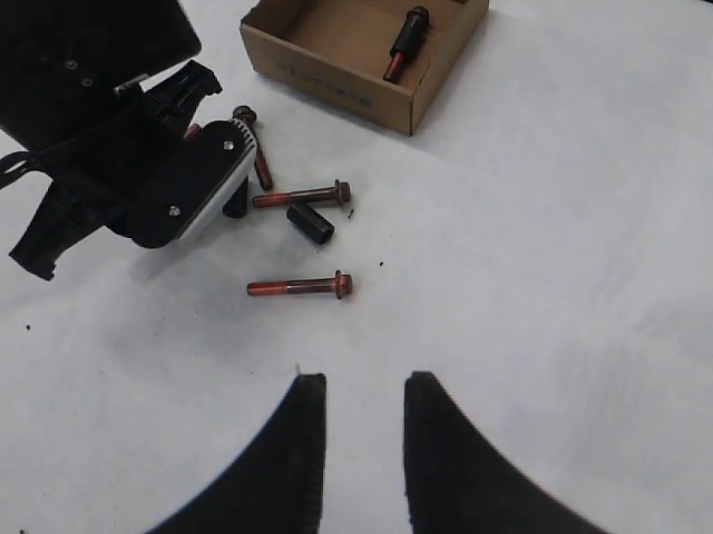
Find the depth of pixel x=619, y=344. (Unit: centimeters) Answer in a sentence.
Relative to the camera, pixel x=619, y=344 sits at a depth of 35.8 centimeters.

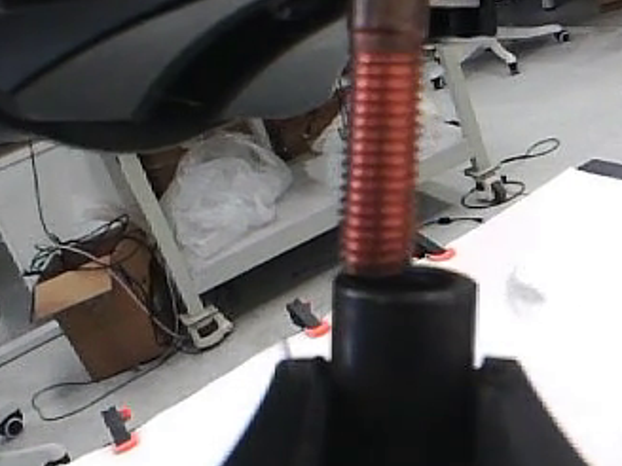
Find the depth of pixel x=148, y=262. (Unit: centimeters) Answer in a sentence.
Relative to the camera, pixel x=148, y=262 sits at a depth of 267.0 centimeters.

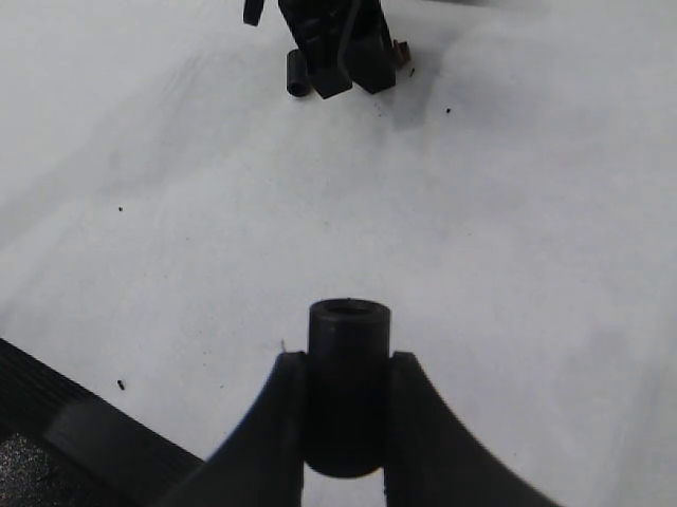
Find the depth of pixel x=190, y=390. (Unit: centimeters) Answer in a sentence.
Relative to the camera, pixel x=190, y=390 sits at a depth of 31.5 centimeters.

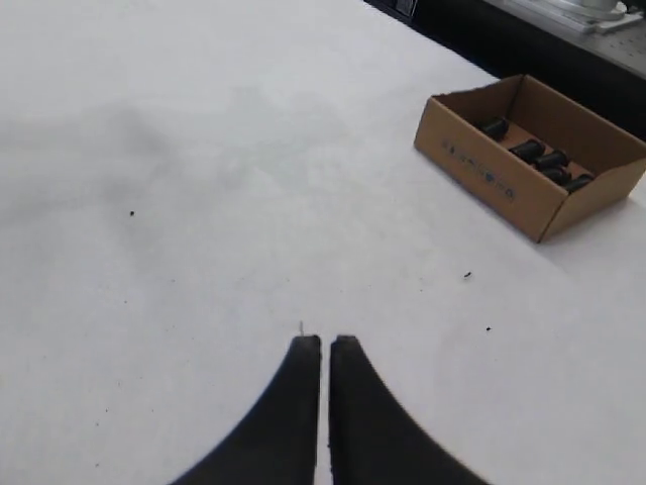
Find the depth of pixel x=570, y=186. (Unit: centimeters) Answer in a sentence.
Relative to the camera, pixel x=570, y=186 sits at a depth of 43.1 centimeters.

